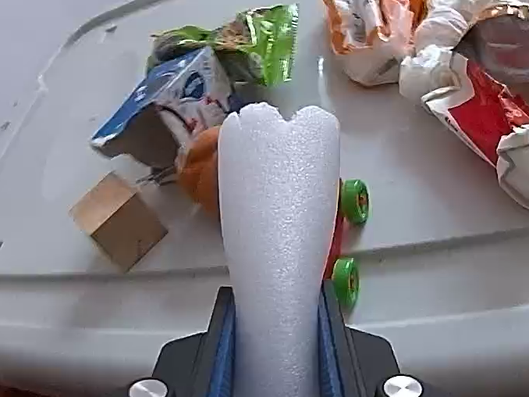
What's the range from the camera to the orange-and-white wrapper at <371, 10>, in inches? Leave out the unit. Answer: 11.0
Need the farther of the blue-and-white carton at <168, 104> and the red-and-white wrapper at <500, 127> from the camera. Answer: blue-and-white carton
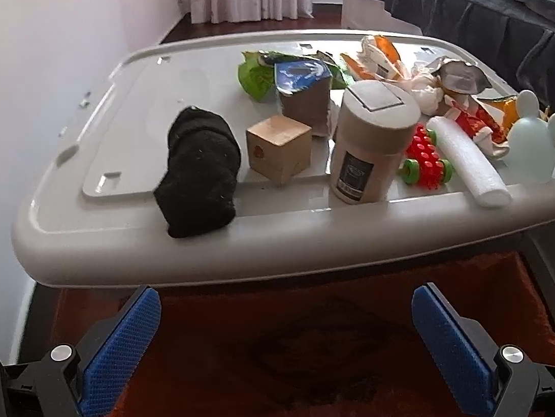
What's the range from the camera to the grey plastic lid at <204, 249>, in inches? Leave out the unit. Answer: 7.4
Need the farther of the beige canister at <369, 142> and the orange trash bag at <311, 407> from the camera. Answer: orange trash bag
